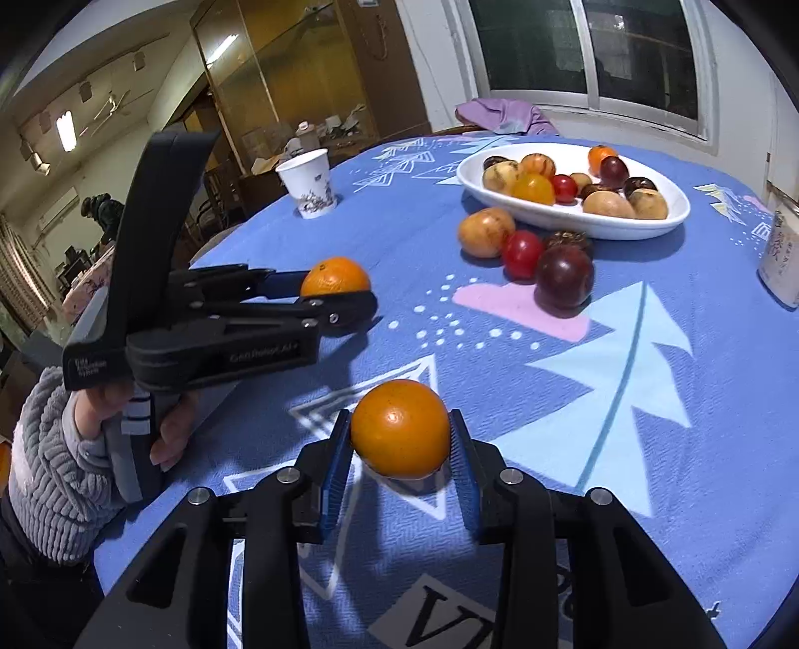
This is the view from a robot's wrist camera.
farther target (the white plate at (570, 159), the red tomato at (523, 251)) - the white plate
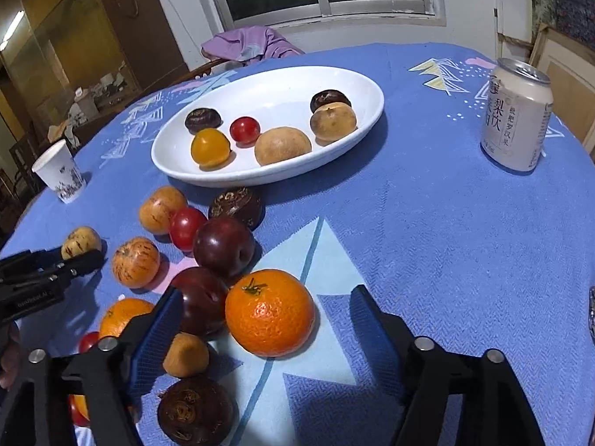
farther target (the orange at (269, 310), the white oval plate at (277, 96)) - the white oval plate
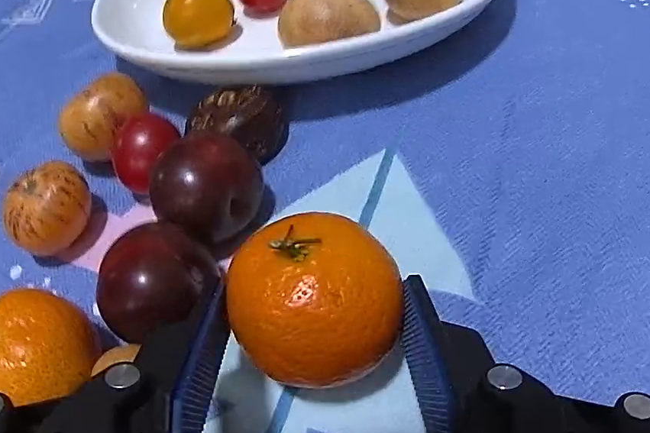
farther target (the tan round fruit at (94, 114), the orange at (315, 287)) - the tan round fruit
